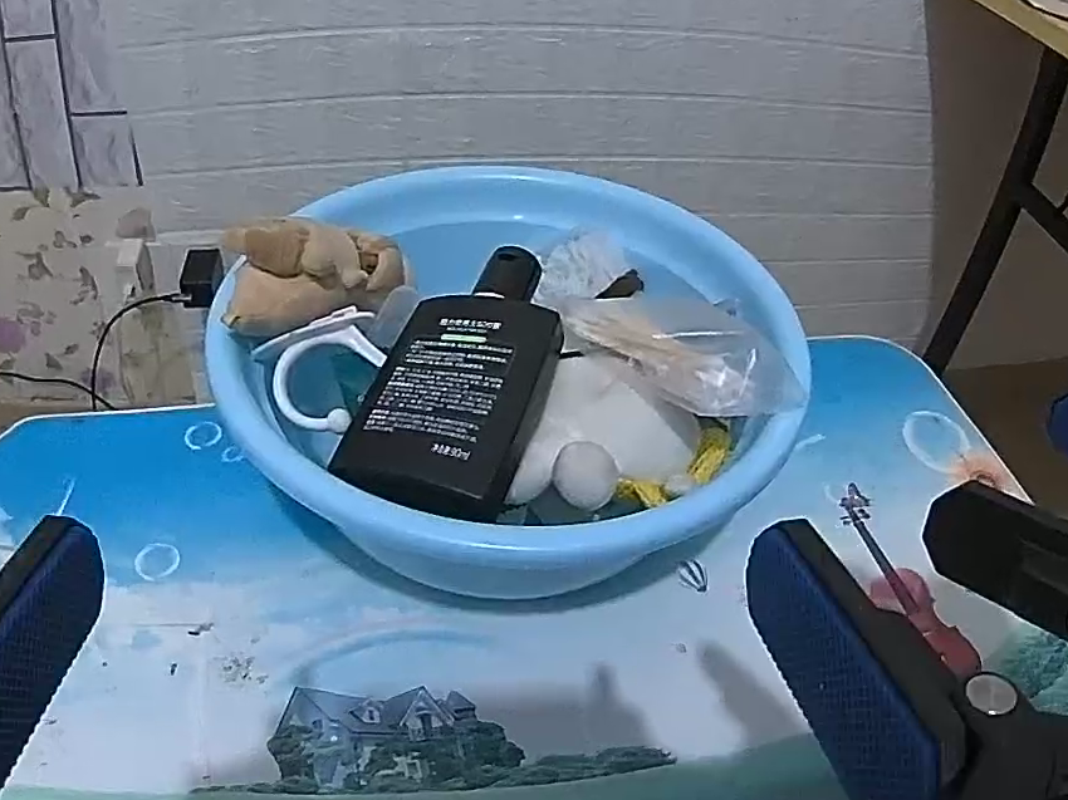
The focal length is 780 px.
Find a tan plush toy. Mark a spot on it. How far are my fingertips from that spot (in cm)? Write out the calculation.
Where the fingertips would meet: pixel (420, 498), depth ≈ 13.1 cm
Tan plush toy: pixel (307, 268), depth ≈ 30.7 cm
Ahead = object depth - fingertip depth = 30.7 - 13.1 = 17.6 cm
Right of the fingertips ≈ -4.5 cm
Down from the fingertips ≈ -4.6 cm
Distance = √(ahead² + right² + down²) = √(17.6² + (-4.5)² + (-4.6)²) = 18.7 cm
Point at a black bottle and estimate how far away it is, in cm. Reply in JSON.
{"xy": [440, 432], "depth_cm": 25.1}
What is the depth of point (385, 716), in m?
0.27
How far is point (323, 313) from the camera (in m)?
0.32
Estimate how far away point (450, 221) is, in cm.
41.4
